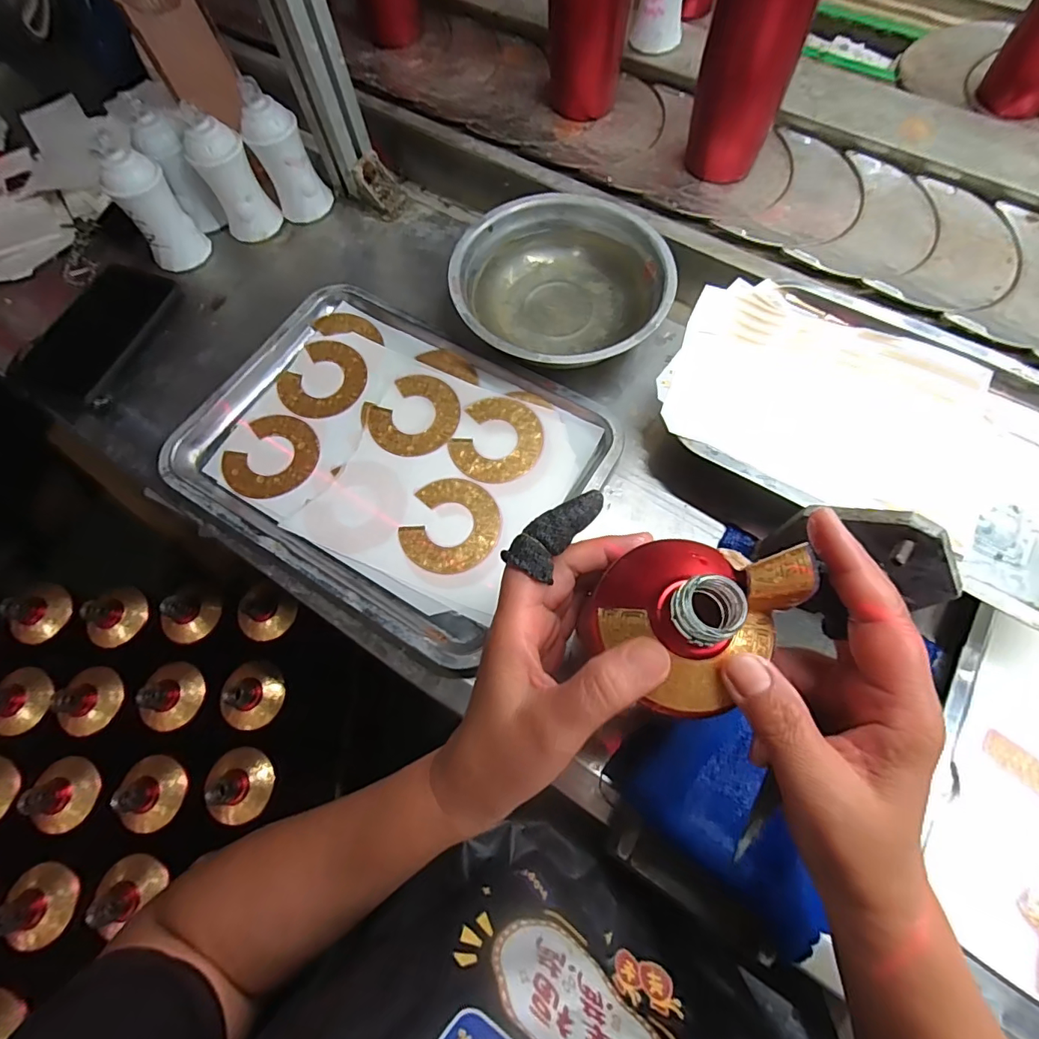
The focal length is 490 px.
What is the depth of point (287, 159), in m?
0.49
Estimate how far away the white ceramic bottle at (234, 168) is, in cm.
50.9
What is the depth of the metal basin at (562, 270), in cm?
46.4
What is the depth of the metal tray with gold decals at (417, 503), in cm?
43.1
